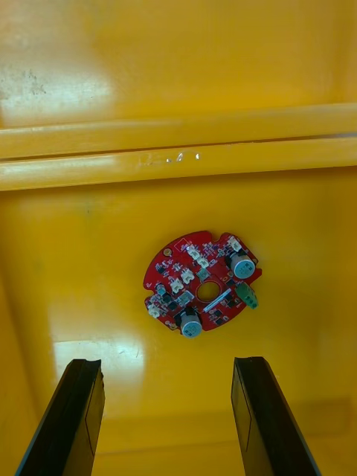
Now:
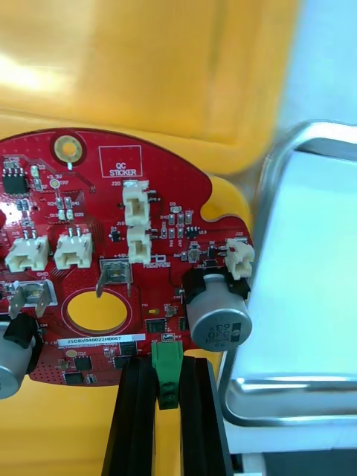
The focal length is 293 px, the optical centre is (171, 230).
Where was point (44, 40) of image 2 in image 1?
[232, 43]
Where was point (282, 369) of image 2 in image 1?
out of view
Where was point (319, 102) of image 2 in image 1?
out of view
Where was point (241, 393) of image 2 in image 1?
out of view
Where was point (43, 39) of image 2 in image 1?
[232, 42]
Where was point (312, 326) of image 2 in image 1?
out of view
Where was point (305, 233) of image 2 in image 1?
out of view
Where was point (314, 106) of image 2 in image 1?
out of view
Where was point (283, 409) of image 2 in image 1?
out of view
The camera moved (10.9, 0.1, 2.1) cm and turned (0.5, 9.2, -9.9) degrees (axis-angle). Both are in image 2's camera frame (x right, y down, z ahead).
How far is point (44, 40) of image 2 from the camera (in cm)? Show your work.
Same point in image 1: (232, 43)
Lens distortion: small
With the camera's turn undone = (232, 43) rotated by (-0.5, -9.2, 9.9) degrees = (214, 61)
Disparity in x = 214 - 44 = 170 px
Pixels from centre = 214 - 171 = 43 px
Depth = (focal length * move right - pixels from centre * move ahead) / disparity = (293 * 10.9 - 43 * 2.1) / 170 = (3193.7 - 90.3) / 170 = 3103.4 / 170 = 18.3 cm
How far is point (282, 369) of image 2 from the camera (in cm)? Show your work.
Same point in image 1: out of view, so can't triangulate
Estimated depth ~ 28.1 cm
